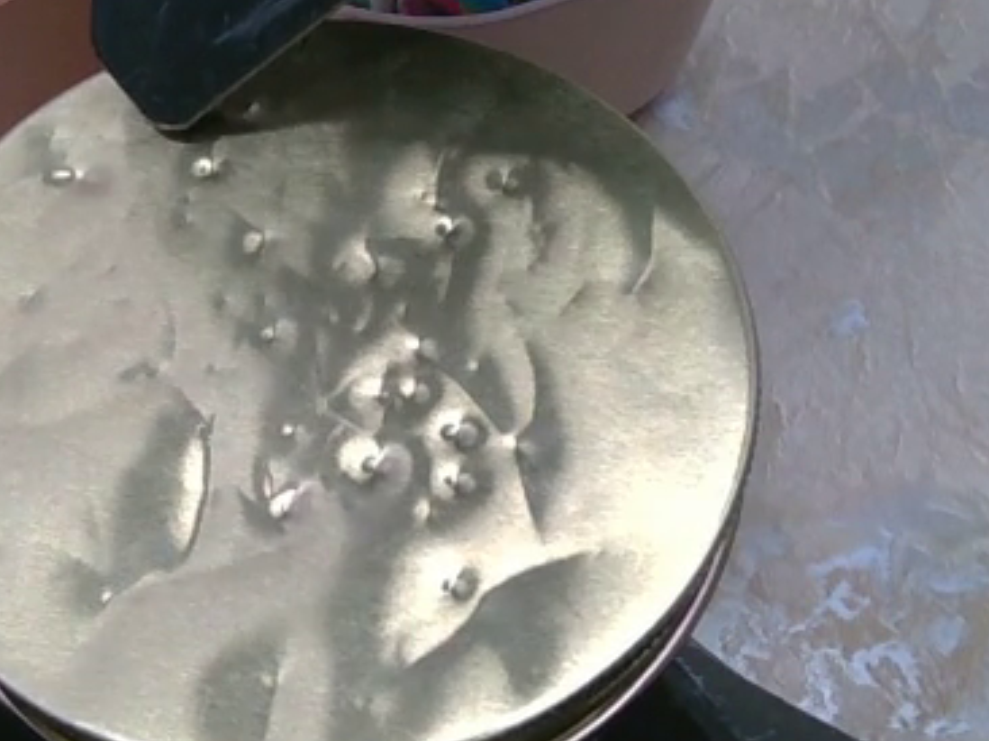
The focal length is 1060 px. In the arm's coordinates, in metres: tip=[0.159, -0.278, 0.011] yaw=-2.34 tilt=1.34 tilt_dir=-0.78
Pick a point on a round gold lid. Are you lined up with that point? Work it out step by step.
Round gold lid: at (309, 436)
Where the gripper would land if lowered vertically: (332, 618)
Gap right in the image: about -0.001 m
Gap up in the image: about -0.004 m
Image right, in the arm's axes = (cos(yaw), sin(yaw)) = (cos(-2.34), sin(-2.34)) = (-0.696, -0.718)
Image up, in the arm's axes = (-sin(yaw), cos(yaw)) = (0.718, -0.696)
Move = gap right * image right + gap up * image up = -0.001 * (-0.696, -0.718) + (-0.004) * (0.718, -0.696) = (-0.002, 0.004) m
Target = tip + move = (0.159, -0.278) + (-0.002, 0.004) = (0.157, -0.274) m
Distance to move = sqrt((-0.002)^2 + 0.004^2) = 0.004 m
Lined up (within 0.02 m)? 0.004 < 0.02, so yes
